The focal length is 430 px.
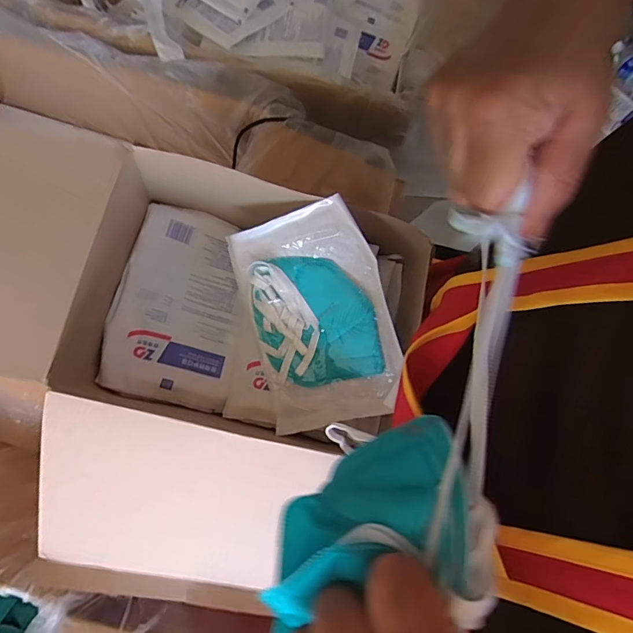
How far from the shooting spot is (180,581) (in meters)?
0.403

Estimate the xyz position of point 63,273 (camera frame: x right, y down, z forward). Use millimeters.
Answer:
(-177, -30, 303)

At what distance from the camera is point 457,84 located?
0.655 ft

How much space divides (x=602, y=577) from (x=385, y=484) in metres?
0.092

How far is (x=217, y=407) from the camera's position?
43.5 cm

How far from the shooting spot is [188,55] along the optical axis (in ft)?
1.939

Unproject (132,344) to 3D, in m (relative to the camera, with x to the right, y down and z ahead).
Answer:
(-0.177, 0.027, 0.415)

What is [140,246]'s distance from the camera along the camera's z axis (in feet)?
1.391

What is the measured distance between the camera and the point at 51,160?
303 mm

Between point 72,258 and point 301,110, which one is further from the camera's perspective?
point 301,110

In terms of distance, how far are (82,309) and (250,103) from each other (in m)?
0.358

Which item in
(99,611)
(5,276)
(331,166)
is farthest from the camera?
(331,166)

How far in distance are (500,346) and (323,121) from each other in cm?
49.7

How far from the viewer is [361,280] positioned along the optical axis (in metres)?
0.369

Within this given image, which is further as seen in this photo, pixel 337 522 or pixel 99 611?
pixel 99 611

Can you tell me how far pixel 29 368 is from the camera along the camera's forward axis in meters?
0.293

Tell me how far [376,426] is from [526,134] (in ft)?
0.847

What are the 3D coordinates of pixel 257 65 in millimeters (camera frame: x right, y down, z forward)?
(-80, -340, 584)

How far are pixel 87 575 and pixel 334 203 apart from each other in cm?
39.3

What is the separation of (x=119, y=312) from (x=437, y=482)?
13.34 inches

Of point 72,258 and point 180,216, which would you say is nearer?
point 72,258

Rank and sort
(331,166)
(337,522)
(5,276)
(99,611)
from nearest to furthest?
(337,522), (5,276), (99,611), (331,166)

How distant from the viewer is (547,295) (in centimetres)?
22.4
